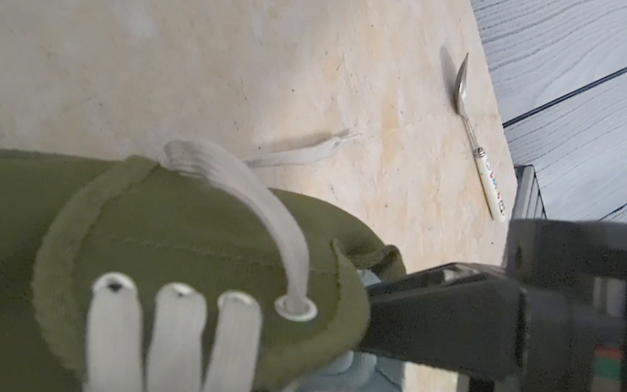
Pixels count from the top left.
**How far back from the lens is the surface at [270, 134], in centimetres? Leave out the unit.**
22.4

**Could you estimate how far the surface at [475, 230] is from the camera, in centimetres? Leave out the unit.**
47.5

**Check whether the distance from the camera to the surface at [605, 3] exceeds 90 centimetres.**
no

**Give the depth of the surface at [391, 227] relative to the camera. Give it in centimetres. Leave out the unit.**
32.7

